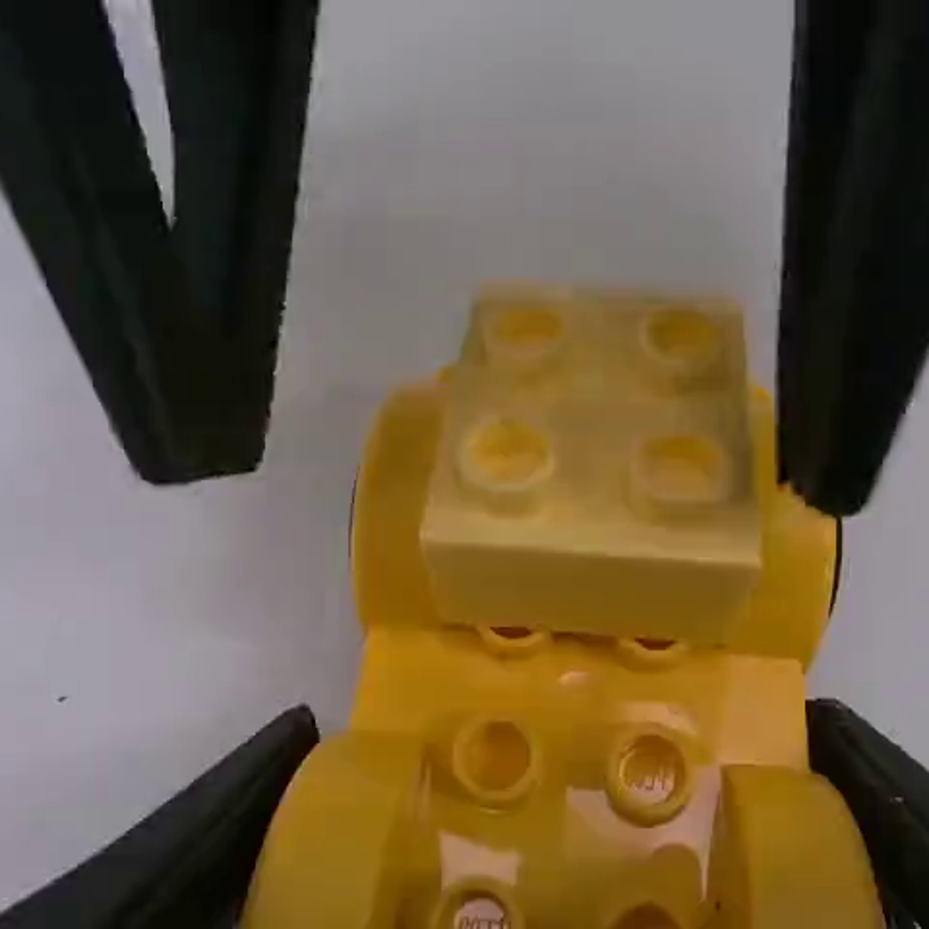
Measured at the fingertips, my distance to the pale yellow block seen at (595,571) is 0.038 m.
